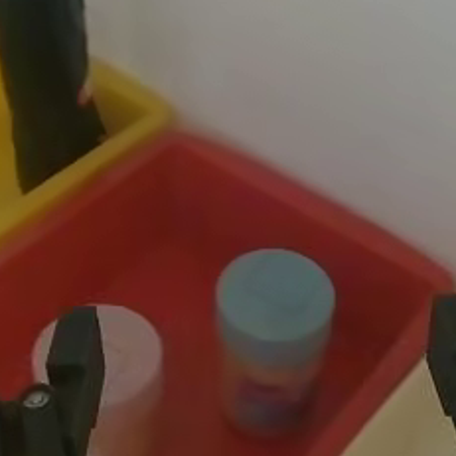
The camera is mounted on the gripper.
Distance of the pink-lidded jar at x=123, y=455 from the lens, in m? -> 0.304 metres.
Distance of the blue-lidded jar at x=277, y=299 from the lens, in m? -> 0.319 metres.
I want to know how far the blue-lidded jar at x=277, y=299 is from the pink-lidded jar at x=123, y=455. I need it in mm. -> 86 millimetres.
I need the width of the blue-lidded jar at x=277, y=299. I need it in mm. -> 43 millimetres.
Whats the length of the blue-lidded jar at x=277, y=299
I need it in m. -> 0.086 metres.
